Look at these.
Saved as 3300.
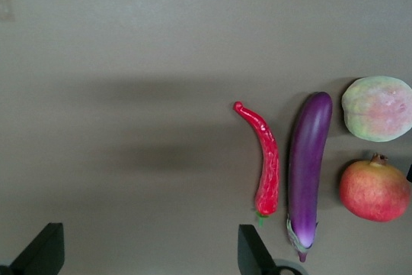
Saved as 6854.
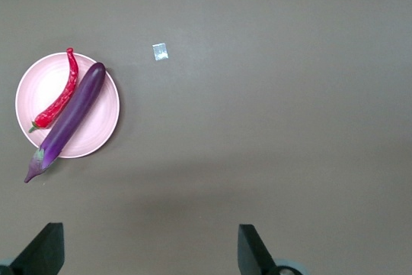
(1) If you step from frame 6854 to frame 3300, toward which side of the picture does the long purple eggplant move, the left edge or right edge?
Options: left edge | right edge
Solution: right edge
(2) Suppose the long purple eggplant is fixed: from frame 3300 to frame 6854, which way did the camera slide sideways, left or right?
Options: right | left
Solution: right
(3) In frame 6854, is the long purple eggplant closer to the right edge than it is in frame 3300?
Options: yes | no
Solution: no
